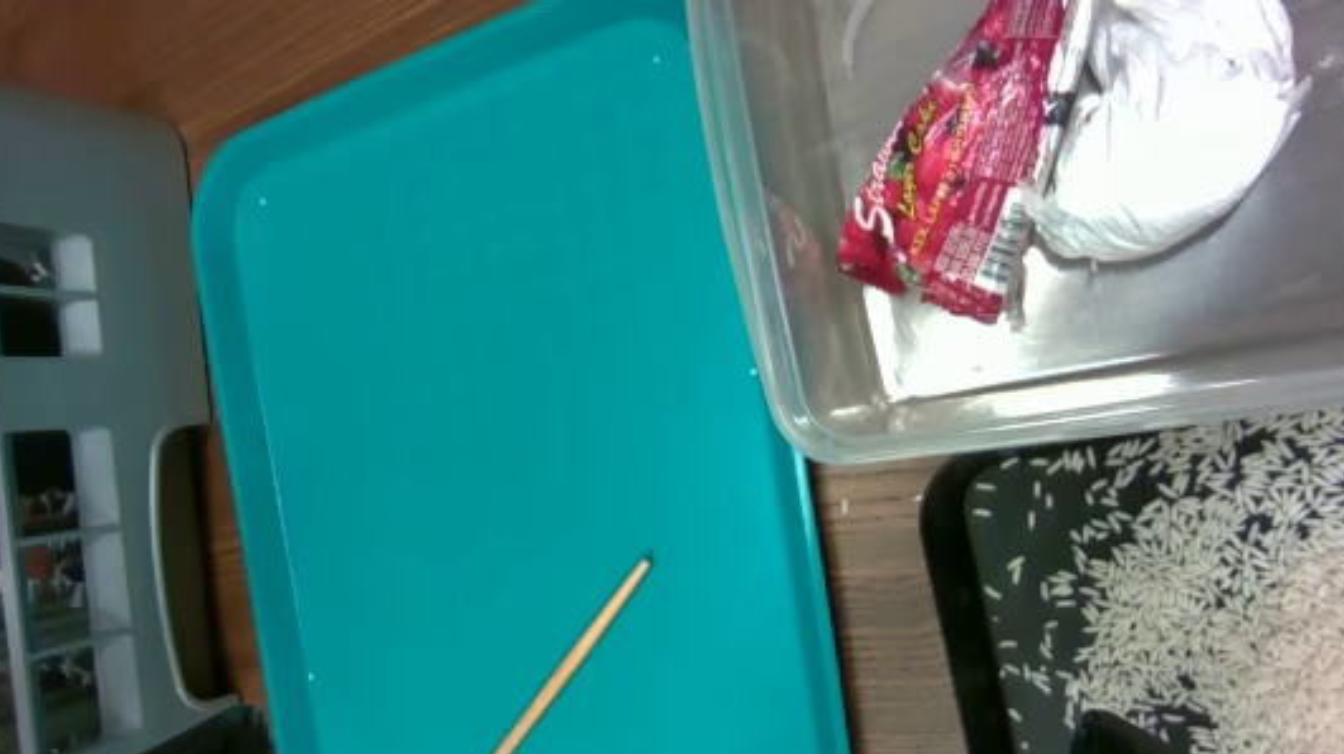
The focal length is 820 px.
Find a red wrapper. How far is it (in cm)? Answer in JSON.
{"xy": [935, 231], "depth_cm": 27.1}
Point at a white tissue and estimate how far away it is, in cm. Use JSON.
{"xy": [1175, 137], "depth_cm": 22.4}
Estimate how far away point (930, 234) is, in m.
0.27
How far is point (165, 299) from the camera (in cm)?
43.4
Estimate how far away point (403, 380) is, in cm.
39.6
